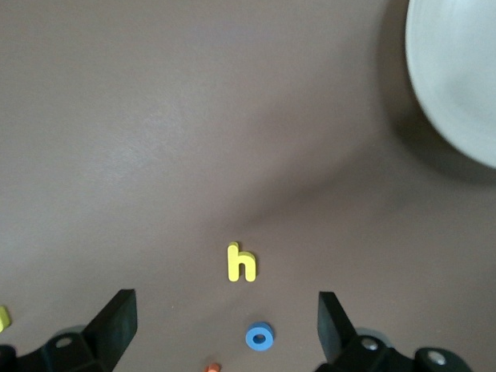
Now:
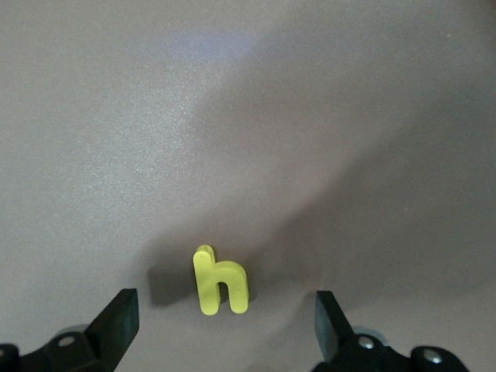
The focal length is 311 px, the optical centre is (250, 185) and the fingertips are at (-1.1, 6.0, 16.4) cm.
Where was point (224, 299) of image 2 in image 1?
[241, 273]
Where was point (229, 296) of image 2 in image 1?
[245, 271]
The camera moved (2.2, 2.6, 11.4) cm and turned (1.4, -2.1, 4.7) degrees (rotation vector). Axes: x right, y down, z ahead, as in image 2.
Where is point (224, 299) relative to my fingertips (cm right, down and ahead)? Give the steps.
In image 1: (241, 273)
Lens distortion: small
With the camera's turn undone = (241, 273) rotated by (-1.4, 2.1, -4.7) degrees = (260, 281)
Shift in x = 260 - 224 = 36 px
Pixels from centre = 260 - 250 = 10 px
Depth = (focal length * move right - pixels from centre * move ahead) / shift = (311 * 2.2 - 10 * 11.4) / 36 = (684.2 - 114) / 36 = 570.2 / 36 = 15.8 cm
Right of the camera = (x - centre x) * depth / focal length = (224 - 250) * 15.8 / 311 = -1.3 cm
Down from the camera = (y - centre y) * depth / focal length = (299 - 185) * 15.8 / 311 = 5.8 cm
From the fingertips = (right, down, depth) - fingertips = (-1.3, 5.8, 15.8) - (-1.1, 6.0, 16.4) = (-0.2, -0.2, -0.6) cm
Would closing now pinch that exact spot? yes
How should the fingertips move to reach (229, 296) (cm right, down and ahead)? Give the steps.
In image 1: (245, 271)
Lens distortion: small
With the camera's turn undone = (245, 271) rotated by (-1.4, 2.1, -4.7) degrees = (264, 279)
Shift in x = 264 - 229 = 35 px
Pixels from centre = 264 - 250 = 14 px
Depth = (focal length * move right - pixels from centre * move ahead) / shift = (311 * 2.2 - 14 * 11.4) / 35 = (684.2 - 159.6) / 35 = 524.6 / 35 = 15.0 cm
Right of the camera = (x - centre x) * depth / focal length = (229 - 250) * 15.0 / 311 = -1.0 cm
Down from the camera = (y - centre y) * depth / focal length = (296 - 185) * 15.0 / 311 = 5.4 cm
From the fingertips = (right, down, depth) - fingertips = (-1.0, 5.4, 15.0) - (-1.1, 6.0, 16.4) = (0.1, -0.6, -1.4) cm
Would closing now pinch that exact spot? yes
